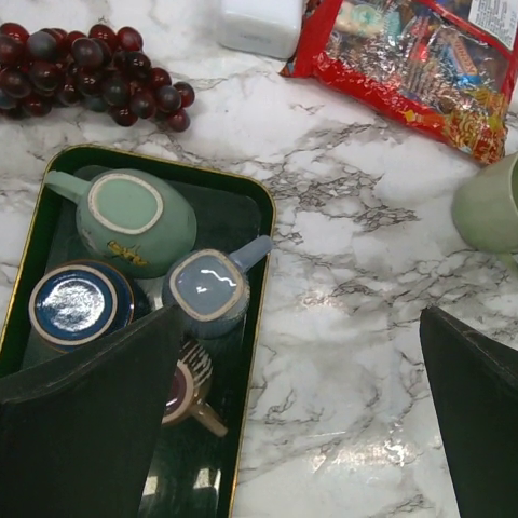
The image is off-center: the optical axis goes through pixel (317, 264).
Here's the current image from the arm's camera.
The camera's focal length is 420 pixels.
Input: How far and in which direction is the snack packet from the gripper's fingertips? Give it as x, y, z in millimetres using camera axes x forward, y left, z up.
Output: 271, -125, 219
